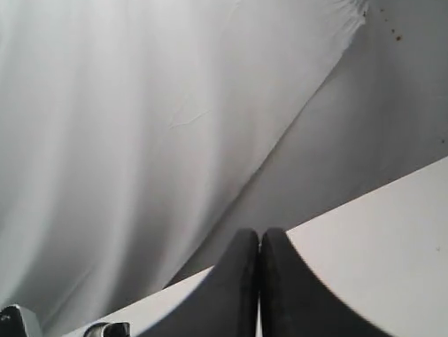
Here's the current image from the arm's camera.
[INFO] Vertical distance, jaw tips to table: 28.3 centimeters
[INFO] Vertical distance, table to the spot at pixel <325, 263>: 0.0 centimeters
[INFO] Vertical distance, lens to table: 34.4 centimeters
